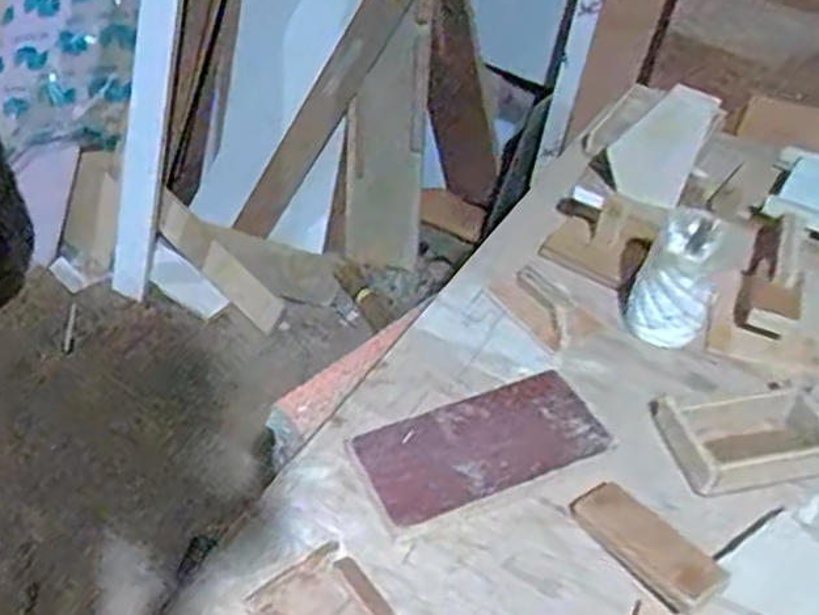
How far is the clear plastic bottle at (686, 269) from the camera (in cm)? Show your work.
Edge pixels: (703, 210), (654, 346)
True size ≈ 12.7 cm
Size in the image = √((703 - 654)² + (346 - 210)²) = 145 px
Focal length ≈ 860 px
Distance from the camera = focal length · true size / size in the image = 860 · 12.7 / 145 = 75.3 cm
